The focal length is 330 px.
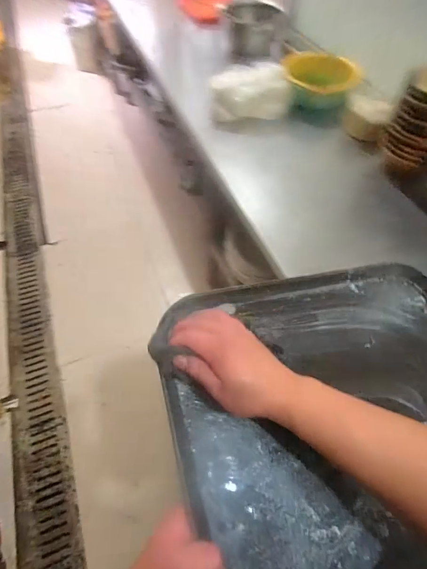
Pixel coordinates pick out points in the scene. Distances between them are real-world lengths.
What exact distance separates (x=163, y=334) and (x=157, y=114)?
2.06 metres

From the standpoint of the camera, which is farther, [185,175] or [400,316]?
[185,175]

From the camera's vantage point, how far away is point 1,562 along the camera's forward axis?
110.0 cm

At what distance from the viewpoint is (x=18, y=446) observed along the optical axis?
134.5 centimetres

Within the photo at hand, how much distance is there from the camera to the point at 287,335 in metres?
0.45

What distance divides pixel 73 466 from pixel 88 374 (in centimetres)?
38.0

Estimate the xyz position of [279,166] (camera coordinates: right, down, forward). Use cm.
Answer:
(22.9, -40.9, 113.8)

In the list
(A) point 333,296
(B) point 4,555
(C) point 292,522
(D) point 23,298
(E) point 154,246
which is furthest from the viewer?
(E) point 154,246

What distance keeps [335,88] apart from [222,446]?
51.82 inches

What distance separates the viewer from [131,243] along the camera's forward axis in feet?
6.57

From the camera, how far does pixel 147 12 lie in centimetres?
226.1

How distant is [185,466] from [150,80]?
2251 millimetres

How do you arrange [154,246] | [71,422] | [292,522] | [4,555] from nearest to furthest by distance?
[292,522]
[4,555]
[71,422]
[154,246]

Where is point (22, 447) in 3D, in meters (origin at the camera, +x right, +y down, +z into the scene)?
(-0.783, 0.670, 1.345)

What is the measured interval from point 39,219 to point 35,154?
24.33 inches

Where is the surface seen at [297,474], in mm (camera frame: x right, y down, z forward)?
(93, 209, 362)

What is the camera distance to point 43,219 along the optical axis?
2.02 meters

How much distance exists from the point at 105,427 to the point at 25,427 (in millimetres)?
327

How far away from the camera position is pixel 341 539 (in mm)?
341

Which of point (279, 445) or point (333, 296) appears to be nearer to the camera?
point (279, 445)

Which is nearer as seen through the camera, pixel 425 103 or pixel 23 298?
pixel 425 103

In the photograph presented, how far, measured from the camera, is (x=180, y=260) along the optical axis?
2118 mm

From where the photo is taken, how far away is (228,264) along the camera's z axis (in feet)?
4.26
